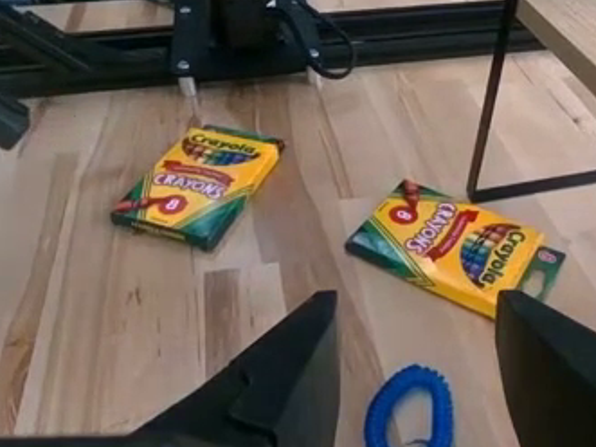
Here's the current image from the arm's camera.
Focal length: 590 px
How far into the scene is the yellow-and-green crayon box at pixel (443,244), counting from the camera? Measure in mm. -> 349mm
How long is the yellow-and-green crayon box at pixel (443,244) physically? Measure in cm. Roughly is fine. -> 12cm
